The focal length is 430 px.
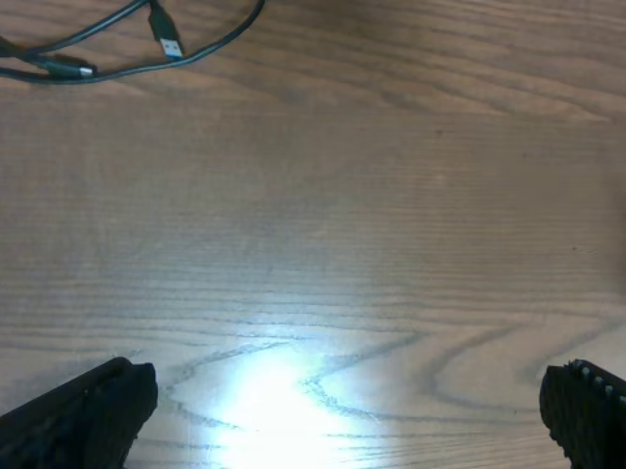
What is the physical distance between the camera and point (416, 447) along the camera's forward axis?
0.350 m

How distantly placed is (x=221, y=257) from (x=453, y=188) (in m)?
0.189

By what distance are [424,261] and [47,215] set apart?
27.4cm

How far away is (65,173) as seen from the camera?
30.1 centimetres

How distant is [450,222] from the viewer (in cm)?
33.7

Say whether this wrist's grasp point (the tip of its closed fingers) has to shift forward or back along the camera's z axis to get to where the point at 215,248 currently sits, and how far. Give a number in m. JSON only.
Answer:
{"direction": "forward", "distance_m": 0.222}

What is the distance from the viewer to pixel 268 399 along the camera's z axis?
0.332 metres

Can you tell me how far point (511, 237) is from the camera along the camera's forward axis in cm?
34.5

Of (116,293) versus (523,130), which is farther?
(523,130)

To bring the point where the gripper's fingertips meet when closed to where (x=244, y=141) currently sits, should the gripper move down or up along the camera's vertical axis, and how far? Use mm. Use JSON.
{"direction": "up", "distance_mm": 101}

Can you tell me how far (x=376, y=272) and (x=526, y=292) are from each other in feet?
0.447

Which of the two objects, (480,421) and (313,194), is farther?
(480,421)

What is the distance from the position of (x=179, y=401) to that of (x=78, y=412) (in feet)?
0.881

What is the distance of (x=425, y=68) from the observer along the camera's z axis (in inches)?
12.76

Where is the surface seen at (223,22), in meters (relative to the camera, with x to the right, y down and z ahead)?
(-0.062, -0.150, 0.305)

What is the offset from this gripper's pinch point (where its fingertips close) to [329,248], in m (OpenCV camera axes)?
(0.006, -0.023, 0.232)

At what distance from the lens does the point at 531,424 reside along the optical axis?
0.362 metres

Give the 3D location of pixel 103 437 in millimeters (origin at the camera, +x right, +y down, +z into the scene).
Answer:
(-41, 40, 86)

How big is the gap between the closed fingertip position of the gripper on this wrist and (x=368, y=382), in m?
0.263

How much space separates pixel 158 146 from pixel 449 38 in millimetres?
235

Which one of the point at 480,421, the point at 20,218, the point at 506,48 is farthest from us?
the point at 480,421

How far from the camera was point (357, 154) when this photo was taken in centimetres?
32.3

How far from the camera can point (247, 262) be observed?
0.321 meters

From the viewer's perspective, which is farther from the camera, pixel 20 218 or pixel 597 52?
pixel 597 52

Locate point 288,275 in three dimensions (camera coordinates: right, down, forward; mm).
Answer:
(-17, 31, 325)

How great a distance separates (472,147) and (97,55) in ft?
0.923

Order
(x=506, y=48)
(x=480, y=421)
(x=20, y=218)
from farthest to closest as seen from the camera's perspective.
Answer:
(x=480, y=421) → (x=506, y=48) → (x=20, y=218)
